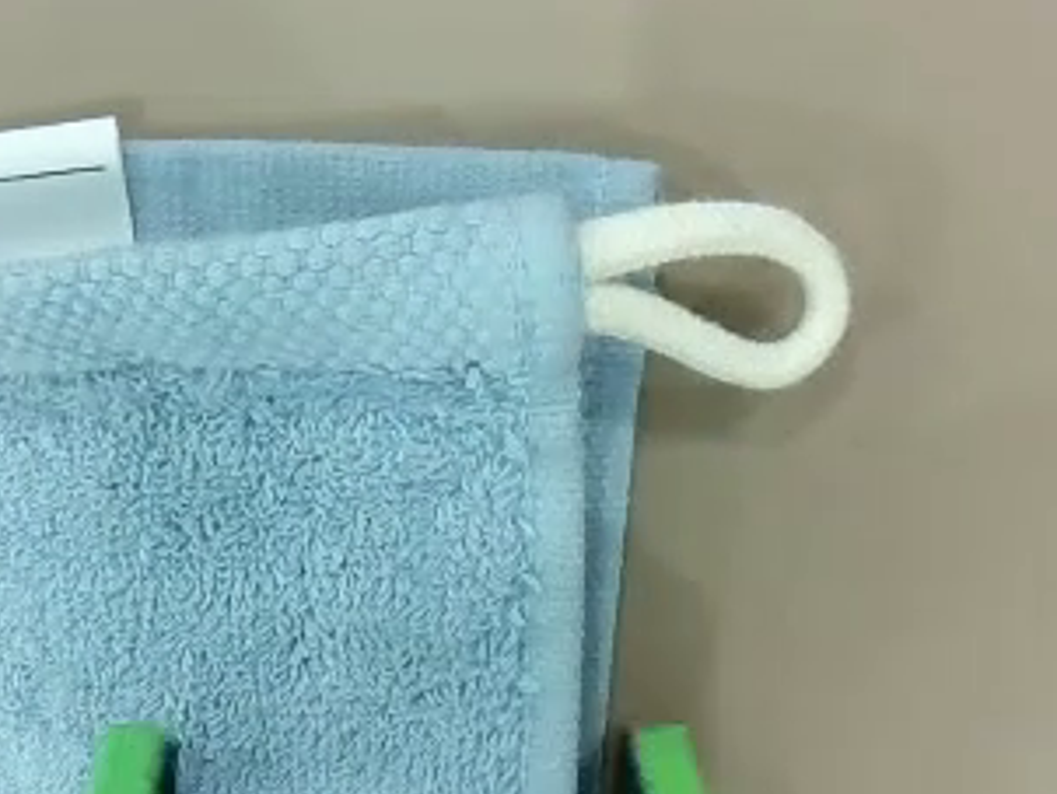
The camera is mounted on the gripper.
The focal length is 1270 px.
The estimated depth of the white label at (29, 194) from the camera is 152 mm.
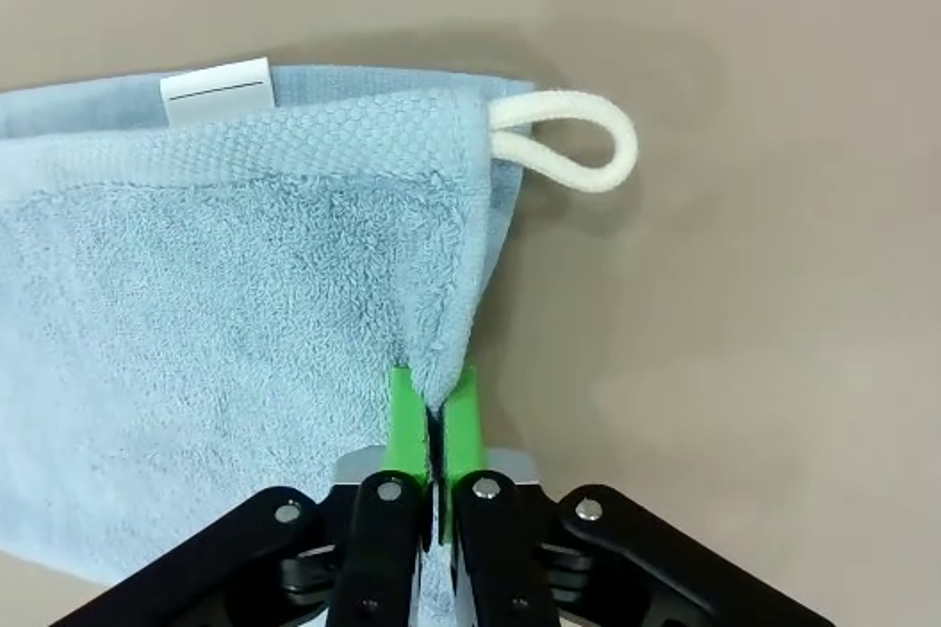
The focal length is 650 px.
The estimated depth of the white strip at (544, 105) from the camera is 123 mm.
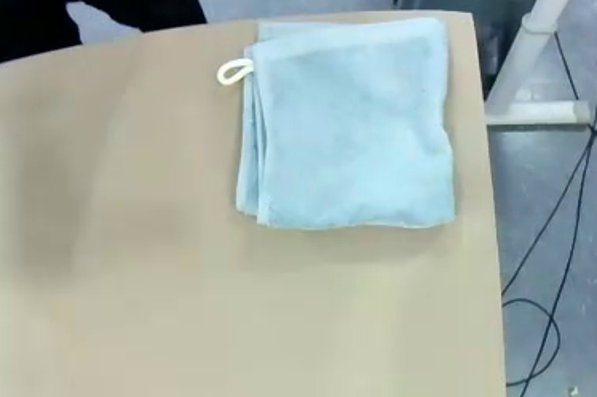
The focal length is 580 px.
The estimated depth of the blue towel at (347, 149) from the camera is 450 mm.
